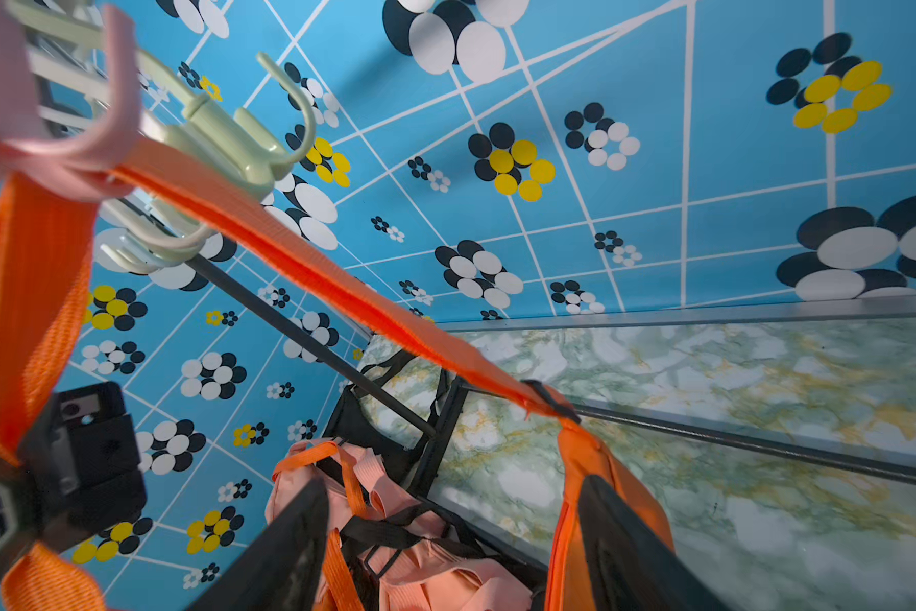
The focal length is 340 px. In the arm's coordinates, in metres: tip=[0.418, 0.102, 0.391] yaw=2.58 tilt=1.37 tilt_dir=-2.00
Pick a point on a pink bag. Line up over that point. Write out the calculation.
Pink bag: at (431, 580)
Spot straight below the gripper: below the image
Gap right in the image ≈ -0.223 m
Gap up in the image ≈ 0.071 m
Image right, in the arm's axes = (cos(yaw), sin(yaw)) = (cos(2.58), sin(2.58)) = (-0.846, 0.533)
Image up, in the arm's axes = (-sin(yaw), cos(yaw)) = (-0.533, -0.846)
Move = gap right × image right + gap up × image up = -0.223 × (-0.846, 0.533) + 0.071 × (-0.533, -0.846) = (0.151, -0.179) m
Goal = tip + move = (0.418, 0.102) + (0.151, -0.179) = (0.569, -0.077) m
Distance to move = √(0.151² + (-0.179)²) = 0.234 m
Lined up before moving (within 0.02 m)? 0.234 ≥ 0.02, so no
